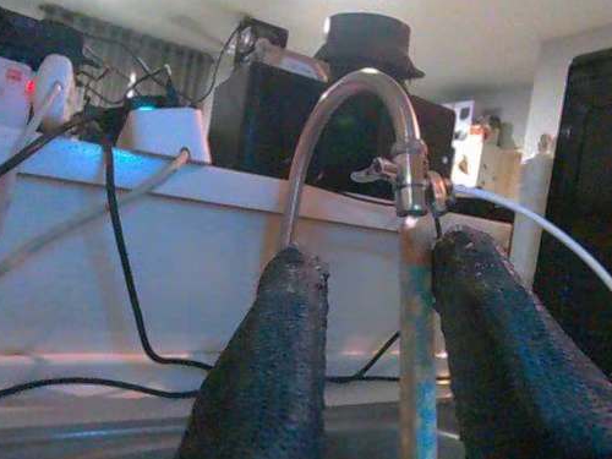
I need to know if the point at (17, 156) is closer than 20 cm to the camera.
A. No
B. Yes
A

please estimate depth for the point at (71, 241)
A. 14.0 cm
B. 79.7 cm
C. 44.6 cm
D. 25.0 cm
C

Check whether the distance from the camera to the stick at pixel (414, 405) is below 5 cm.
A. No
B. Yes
A

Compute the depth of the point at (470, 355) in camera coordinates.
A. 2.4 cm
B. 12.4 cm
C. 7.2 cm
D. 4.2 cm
C

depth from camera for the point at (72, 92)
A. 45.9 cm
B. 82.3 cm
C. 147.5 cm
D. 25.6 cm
A

